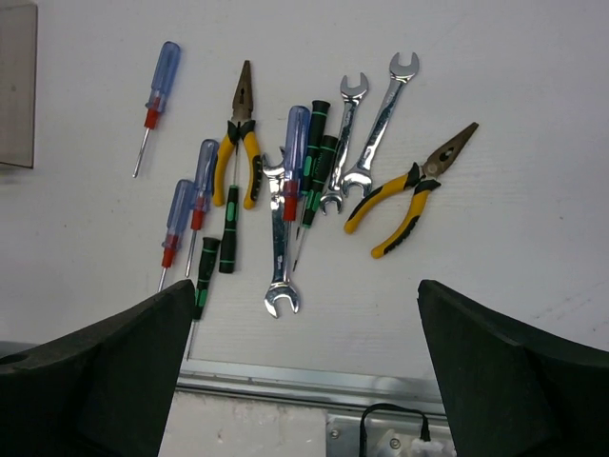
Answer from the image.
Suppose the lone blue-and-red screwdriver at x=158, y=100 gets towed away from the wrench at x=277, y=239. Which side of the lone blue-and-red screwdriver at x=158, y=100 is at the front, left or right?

left

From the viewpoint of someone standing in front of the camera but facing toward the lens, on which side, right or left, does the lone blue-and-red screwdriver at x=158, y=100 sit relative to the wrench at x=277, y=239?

right

